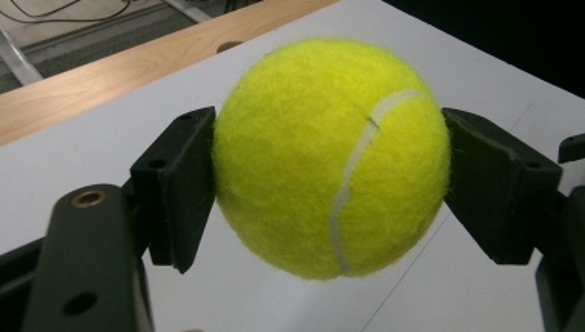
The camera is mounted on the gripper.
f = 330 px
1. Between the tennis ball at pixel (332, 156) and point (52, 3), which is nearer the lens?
the tennis ball at pixel (332, 156)
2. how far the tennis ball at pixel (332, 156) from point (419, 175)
2.0 cm
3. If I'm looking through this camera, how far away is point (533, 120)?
36.3 cm
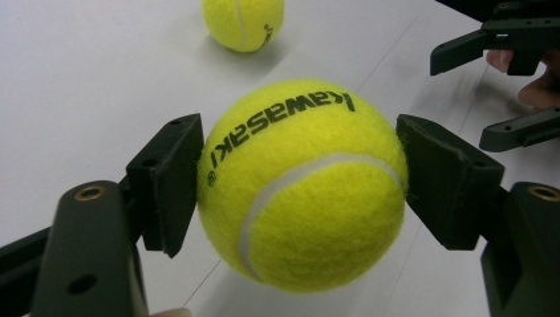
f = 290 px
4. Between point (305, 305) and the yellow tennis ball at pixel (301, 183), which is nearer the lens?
the yellow tennis ball at pixel (301, 183)
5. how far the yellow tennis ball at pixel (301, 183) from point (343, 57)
24.6 cm
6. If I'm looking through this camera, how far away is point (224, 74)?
23.7 cm
